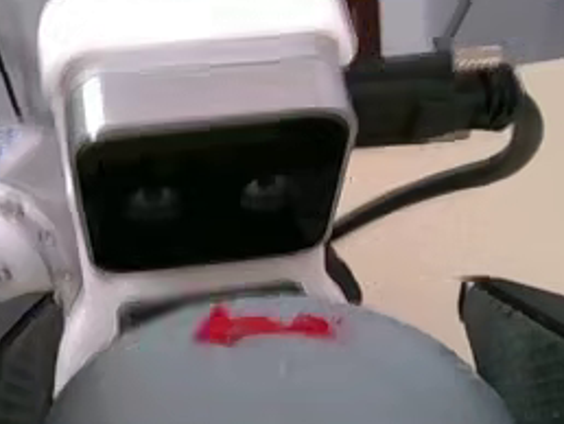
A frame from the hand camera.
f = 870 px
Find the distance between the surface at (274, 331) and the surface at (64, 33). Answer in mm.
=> Somewhere around 57 mm.
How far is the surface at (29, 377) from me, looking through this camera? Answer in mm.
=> 81 mm.
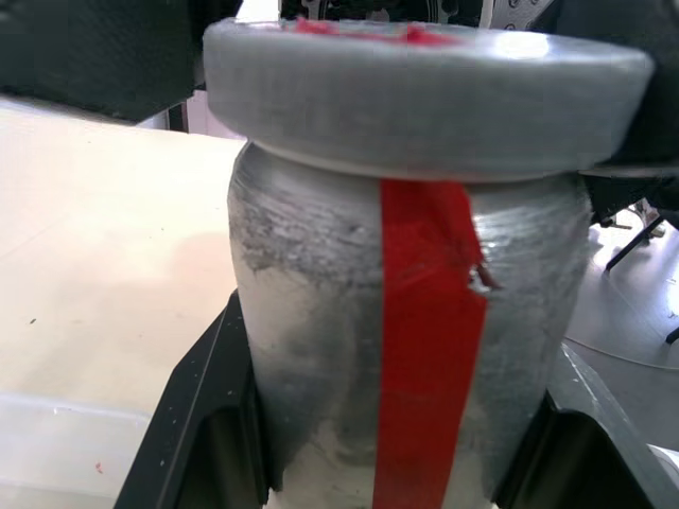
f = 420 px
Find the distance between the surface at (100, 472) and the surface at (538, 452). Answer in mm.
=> Somewhere around 210 mm.
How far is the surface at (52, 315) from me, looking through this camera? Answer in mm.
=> 292 mm.
